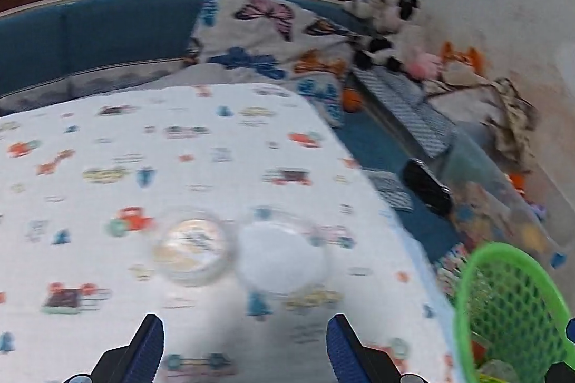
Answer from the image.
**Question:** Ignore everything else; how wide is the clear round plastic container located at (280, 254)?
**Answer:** Close to 8.4 centimetres.

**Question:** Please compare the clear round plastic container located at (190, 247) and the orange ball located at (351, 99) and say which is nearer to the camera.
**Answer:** The clear round plastic container.

